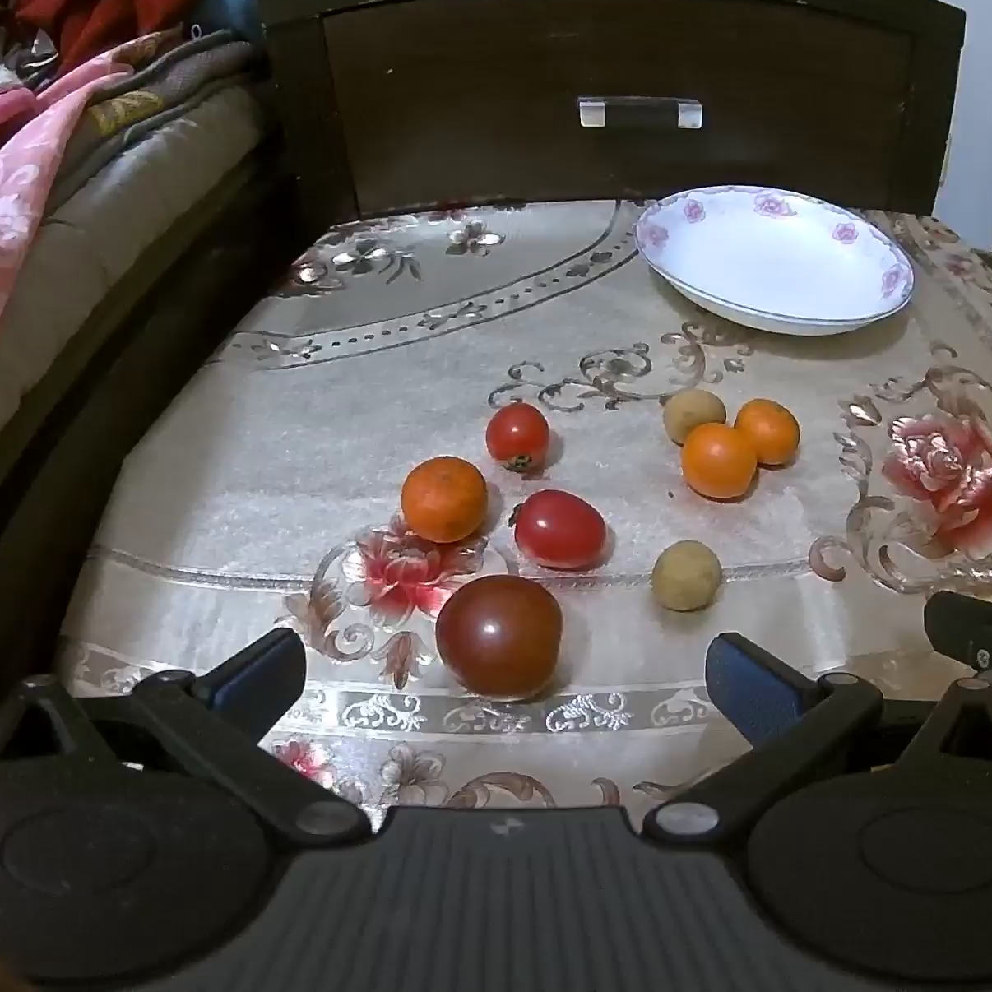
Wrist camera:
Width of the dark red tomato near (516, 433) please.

27mm.

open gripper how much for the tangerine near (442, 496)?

34mm.

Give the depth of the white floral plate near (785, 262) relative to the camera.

358mm.

